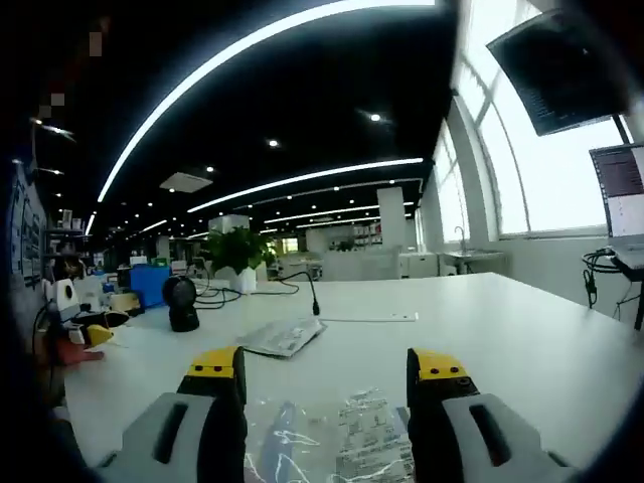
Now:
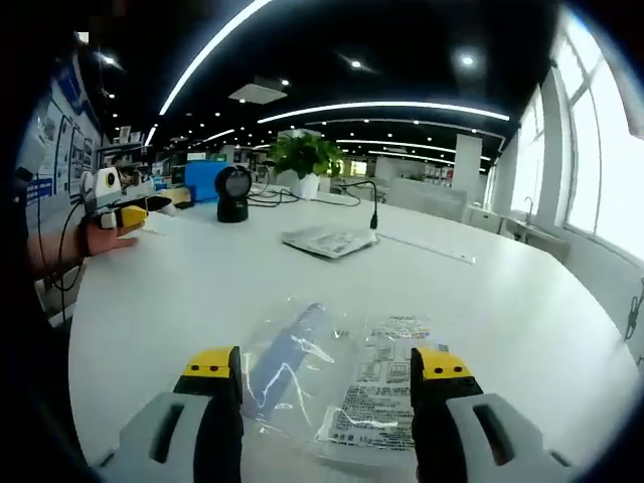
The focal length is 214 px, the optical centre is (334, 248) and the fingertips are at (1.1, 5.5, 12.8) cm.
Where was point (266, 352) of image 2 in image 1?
[262, 449]
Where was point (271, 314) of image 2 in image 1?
[253, 417]
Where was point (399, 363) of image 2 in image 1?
[368, 431]
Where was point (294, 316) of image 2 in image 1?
[273, 415]
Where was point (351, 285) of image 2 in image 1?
[311, 377]
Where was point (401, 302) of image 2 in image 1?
[359, 379]
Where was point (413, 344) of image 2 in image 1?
[376, 413]
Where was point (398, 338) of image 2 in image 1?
[363, 412]
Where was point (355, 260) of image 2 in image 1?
[308, 351]
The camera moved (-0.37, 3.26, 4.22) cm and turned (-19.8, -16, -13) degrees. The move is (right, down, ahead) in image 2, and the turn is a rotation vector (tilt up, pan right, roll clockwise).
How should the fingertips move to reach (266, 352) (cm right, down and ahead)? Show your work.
Match in image 1: (262, 449)
Lens distortion: too large to triangulate
Estimated depth: about 14.2 cm
Right of the camera: about -5.2 cm
Down from the camera: about 7.9 cm
Offset = (right, down, depth) - fingertips = (-5.2, 7.9, 14.2) - (1.1, 5.5, 12.8) = (-6.3, 2.4, 1.4) cm
If I closed now, would that point be between the fingertips? no
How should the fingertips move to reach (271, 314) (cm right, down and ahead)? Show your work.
Match in image 1: (253, 417)
Lens distortion: too large to triangulate
Estimated depth: about 18.8 cm
Right of the camera: about -6.0 cm
Down from the camera: about 6.2 cm
Offset = (right, down, depth) - fingertips = (-6.0, 6.2, 18.8) - (1.1, 5.5, 12.8) = (-7.1, 0.7, 6.0) cm
If I closed now, would that point be between the fingertips? no
